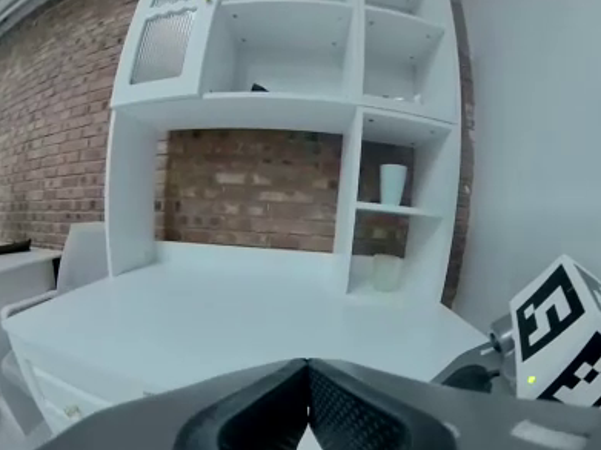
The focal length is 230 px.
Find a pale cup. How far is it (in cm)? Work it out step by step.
Location: (392, 183)
Opposite edges: (393, 165), (393, 205)
Apparent size = 205 − 165 = 40 px
Actual size ≈ 11.9 cm
Depth = focal length × actual size / apparent size = 230 × 11.9 / 40 = 68.4 cm
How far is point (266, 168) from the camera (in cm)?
86.3
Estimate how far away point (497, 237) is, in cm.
77.3
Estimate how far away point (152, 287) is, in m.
0.56
